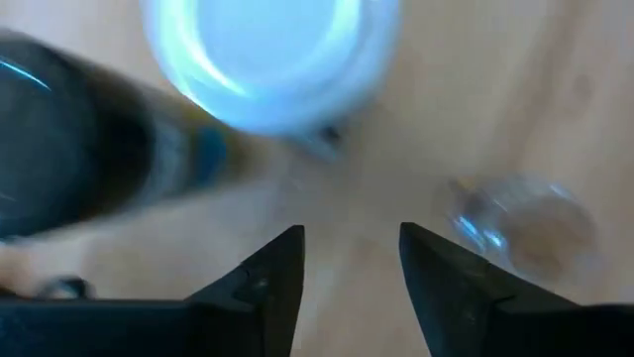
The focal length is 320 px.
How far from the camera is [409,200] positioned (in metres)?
0.166

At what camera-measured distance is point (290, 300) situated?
81mm

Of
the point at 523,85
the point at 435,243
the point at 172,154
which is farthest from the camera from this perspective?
the point at 523,85

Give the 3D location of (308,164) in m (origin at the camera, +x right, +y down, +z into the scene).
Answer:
(-0.006, -0.009, 0.168)

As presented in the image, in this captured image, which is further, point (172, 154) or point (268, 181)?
point (268, 181)

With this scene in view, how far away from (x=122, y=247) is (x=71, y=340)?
0.166 metres

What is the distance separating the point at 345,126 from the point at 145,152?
0.324ft

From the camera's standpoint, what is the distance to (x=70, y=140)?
2.86 inches

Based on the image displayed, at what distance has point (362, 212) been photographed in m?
0.168

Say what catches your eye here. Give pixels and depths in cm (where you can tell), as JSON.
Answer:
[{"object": "clear-topped jar", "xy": [525, 218]}, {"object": "white lid", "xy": [268, 59], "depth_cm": 5.8}]

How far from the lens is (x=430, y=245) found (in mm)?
83

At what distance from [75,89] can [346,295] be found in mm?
148

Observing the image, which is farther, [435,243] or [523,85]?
[523,85]

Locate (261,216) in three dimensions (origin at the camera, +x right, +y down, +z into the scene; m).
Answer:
(-0.031, 0.019, 0.172)

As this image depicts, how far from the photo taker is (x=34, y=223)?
74mm

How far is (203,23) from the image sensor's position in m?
0.058

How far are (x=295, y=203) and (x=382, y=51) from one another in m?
0.116

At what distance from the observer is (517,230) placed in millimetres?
164
